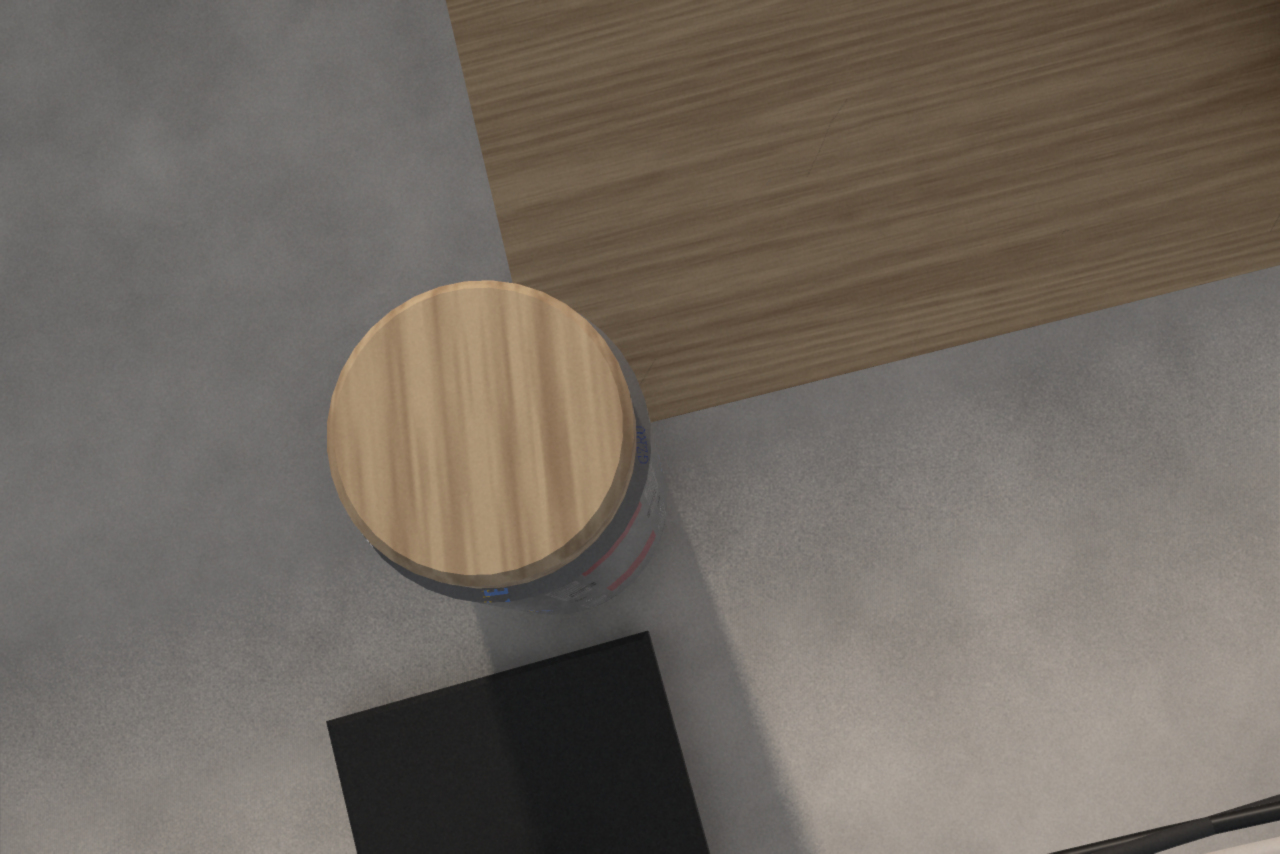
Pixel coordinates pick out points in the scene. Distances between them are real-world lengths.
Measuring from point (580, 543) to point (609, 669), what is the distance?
0.130m

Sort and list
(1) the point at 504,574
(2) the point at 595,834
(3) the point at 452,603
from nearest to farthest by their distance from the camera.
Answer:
(1) the point at 504,574 → (2) the point at 595,834 → (3) the point at 452,603

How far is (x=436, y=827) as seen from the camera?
0.381 m

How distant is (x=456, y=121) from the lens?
42.9cm

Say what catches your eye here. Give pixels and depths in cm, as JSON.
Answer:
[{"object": "jar", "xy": [498, 450], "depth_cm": 26.5}]

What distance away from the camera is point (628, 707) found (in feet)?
1.259

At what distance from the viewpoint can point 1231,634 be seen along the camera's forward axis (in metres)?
0.394

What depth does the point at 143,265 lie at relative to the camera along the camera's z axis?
42.6 centimetres

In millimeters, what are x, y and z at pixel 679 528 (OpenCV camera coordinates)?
(12, 30, 406)

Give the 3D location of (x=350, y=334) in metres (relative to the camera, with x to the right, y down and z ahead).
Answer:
(-0.088, -0.028, 0.420)

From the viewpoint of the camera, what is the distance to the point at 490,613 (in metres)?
0.405

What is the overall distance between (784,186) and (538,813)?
0.197m

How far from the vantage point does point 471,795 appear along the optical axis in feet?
1.254

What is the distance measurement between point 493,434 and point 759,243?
0.174 metres

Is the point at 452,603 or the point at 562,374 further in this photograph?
the point at 452,603

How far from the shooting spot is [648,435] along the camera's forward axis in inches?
11.19

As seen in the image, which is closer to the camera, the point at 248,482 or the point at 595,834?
the point at 595,834

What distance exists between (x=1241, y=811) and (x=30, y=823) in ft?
1.083
